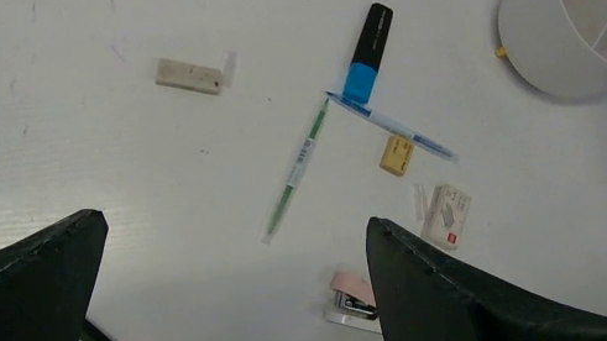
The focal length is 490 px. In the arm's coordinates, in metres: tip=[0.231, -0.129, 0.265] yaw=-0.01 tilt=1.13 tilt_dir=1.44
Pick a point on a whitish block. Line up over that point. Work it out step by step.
Whitish block: pixel (450, 215)
Spot straight below the gripper: (162, 261)
Offset right in the image ~ 0.256 m
Offset up in the image ~ 0.046 m
Image right, in the arm's axes = (cos(yaw), sin(yaw)) = (cos(-0.01), sin(-0.01)) = (1.000, -0.010)
Image up, in the arm's axes = (-sin(yaw), cos(yaw)) = (0.010, 1.000)
Move = offset right * image right + offset up * image up = 0.256 * (1.000, -0.010) + 0.046 * (0.010, 1.000) = (0.256, 0.043) m
New position = tip + move = (0.231, -0.129) + (0.256, 0.043) = (0.487, -0.086) m
Distance to move = sqrt(0.256**2 + 0.043**2) = 0.260 m
Lined up to begin with (within 0.02 m)? 0.260 >= 0.02, so no
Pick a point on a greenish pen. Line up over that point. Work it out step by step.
Greenish pen: pixel (298, 166)
Spot straight below the gripper: (162, 261)
Offset right in the image ~ 0.114 m
Offset up in the image ~ 0.085 m
Image right, in the arm's axes = (cos(yaw), sin(yaw)) = (cos(-0.01), sin(-0.01)) = (1.000, -0.010)
Image up, in the arm's axes = (-sin(yaw), cos(yaw)) = (0.010, 1.000)
Move = offset right * image right + offset up * image up = 0.114 * (1.000, -0.010) + 0.085 * (0.010, 1.000) = (0.115, 0.084) m
New position = tip + move = (0.231, -0.129) + (0.115, 0.084) = (0.346, -0.045) m
Distance to move = sqrt(0.115**2 + 0.084**2) = 0.142 m
Lined up to begin with (within 0.02 m)? 0.142 >= 0.02, so no
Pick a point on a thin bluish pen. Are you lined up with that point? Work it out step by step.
Thin bluish pen: pixel (394, 122)
Spot straight below the gripper: (162, 261)
Offset right in the image ~ 0.210 m
Offset up in the image ~ 0.134 m
Image right, in the arm's axes = (cos(yaw), sin(yaw)) = (cos(-0.01), sin(-0.01)) = (1.000, -0.010)
Image up, in the arm's axes = (-sin(yaw), cos(yaw)) = (0.010, 1.000)
Move = offset right * image right + offset up * image up = 0.210 * (1.000, -0.010) + 0.134 * (0.010, 1.000) = (0.211, 0.132) m
New position = tip + move = (0.231, -0.129) + (0.211, 0.132) = (0.442, 0.003) m
Distance to move = sqrt(0.211**2 + 0.132**2) = 0.249 m
Lined up (within 0.02 m)? 0.249 >= 0.02, so no
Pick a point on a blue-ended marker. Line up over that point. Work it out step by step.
Blue-ended marker: pixel (367, 54)
Spot straight below the gripper: (162, 261)
Offset right in the image ~ 0.177 m
Offset up in the image ~ 0.193 m
Image right, in the arm's axes = (cos(yaw), sin(yaw)) = (cos(-0.01), sin(-0.01)) = (1.000, -0.010)
Image up, in the arm's axes = (-sin(yaw), cos(yaw)) = (0.010, 1.000)
Move = offset right * image right + offset up * image up = 0.177 * (1.000, -0.010) + 0.193 * (0.010, 1.000) = (0.179, 0.191) m
New position = tip + move = (0.231, -0.129) + (0.179, 0.191) = (0.410, 0.062) m
Distance to move = sqrt(0.179**2 + 0.191**2) = 0.262 m
Lined up to begin with (within 0.02 m)? 0.262 >= 0.02, so no
